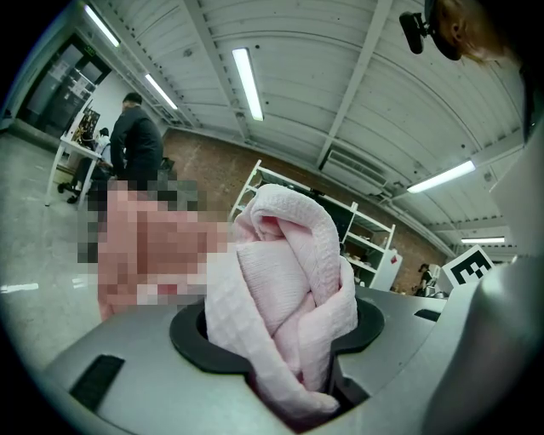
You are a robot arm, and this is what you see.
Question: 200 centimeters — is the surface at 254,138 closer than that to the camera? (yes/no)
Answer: no

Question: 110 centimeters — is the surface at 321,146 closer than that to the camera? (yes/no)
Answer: no

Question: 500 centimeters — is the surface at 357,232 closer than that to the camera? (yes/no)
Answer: yes

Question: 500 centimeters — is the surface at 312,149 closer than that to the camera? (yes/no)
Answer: yes

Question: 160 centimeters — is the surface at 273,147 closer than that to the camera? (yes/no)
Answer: no

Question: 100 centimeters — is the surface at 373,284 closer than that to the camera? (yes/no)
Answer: no

